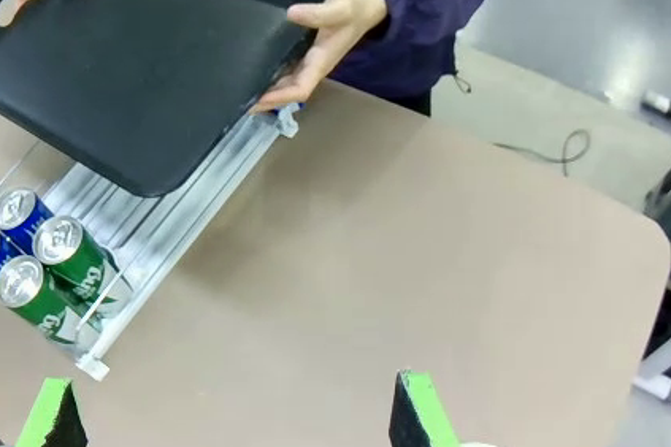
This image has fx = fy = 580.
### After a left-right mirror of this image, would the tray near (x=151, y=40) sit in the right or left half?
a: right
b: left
a

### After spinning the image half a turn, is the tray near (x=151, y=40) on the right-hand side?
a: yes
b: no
a

